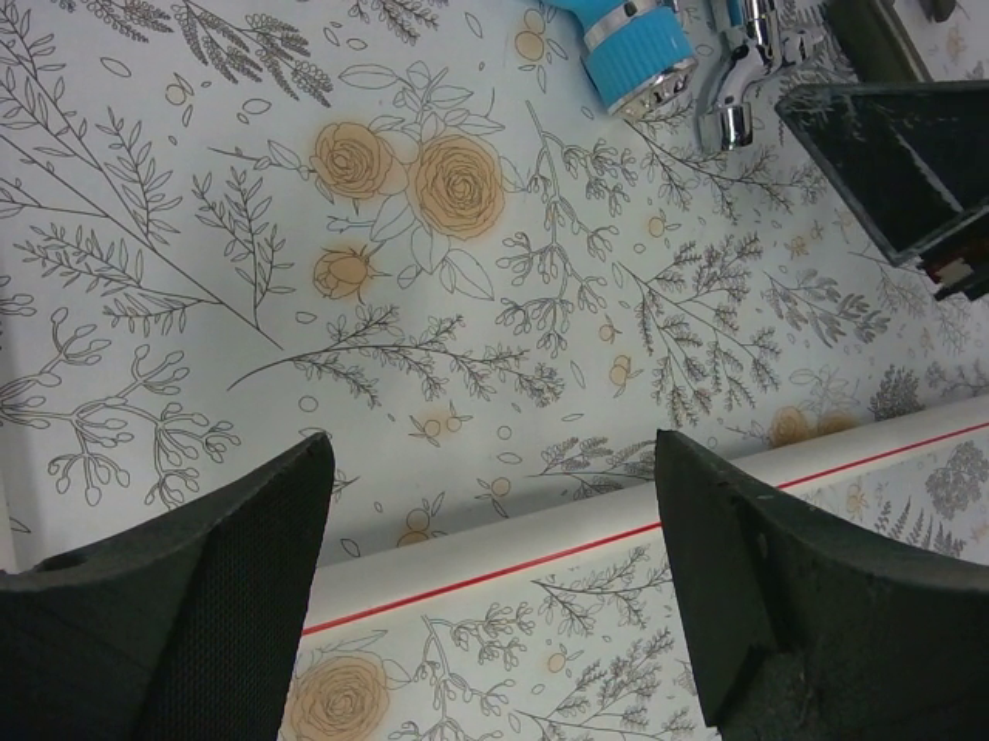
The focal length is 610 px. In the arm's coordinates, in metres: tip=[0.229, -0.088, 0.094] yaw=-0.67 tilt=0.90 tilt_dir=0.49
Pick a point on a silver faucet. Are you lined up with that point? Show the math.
Silver faucet: pixel (764, 50)
Where the gripper would land if lowered vertically: (393, 411)
Offset right in the picture ~ 0.165 m
Offset up in the picture ~ 0.155 m
Picture right, in the arm's axes = (cos(yaw), sin(yaw)) = (cos(-0.67), sin(-0.67)) = (0.784, -0.621)
Picture up, in the arm's axes = (-sin(yaw), cos(yaw)) = (0.621, 0.784)
Move = offset right * picture right + offset up * picture up = 0.165 * (0.784, -0.621) + 0.155 * (0.621, 0.784) = (0.226, 0.019) m
Goal = tip + move = (0.229, -0.088) + (0.226, 0.019) = (0.455, -0.069) m
Distance to move = sqrt(0.226**2 + 0.019**2) = 0.227 m
Lined up (within 0.02 m)? 0.227 >= 0.02, so no
